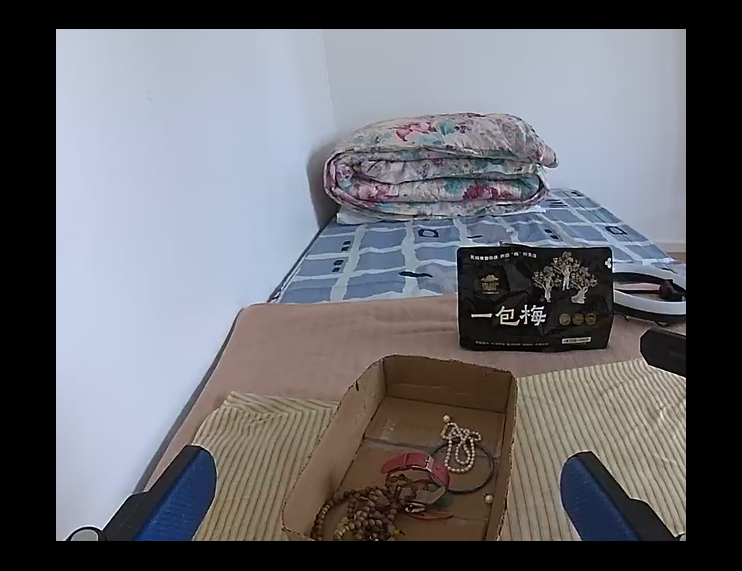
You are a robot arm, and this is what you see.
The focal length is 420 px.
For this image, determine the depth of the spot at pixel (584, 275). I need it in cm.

approx. 55.4 centimeters

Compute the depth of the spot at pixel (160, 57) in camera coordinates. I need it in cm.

approx. 50.1 centimeters

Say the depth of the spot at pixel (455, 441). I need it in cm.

approx. 42.5 centimeters

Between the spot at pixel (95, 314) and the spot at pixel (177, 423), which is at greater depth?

the spot at pixel (177, 423)

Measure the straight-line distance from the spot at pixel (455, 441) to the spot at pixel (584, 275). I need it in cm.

approx. 31.4 centimeters

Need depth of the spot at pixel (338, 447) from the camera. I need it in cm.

approx. 40.1 centimeters

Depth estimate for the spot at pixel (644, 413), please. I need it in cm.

approx. 41.9 centimeters

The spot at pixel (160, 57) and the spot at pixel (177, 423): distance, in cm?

approx. 53.6 centimeters

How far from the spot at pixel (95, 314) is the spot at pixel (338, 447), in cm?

approx. 30.6 centimeters

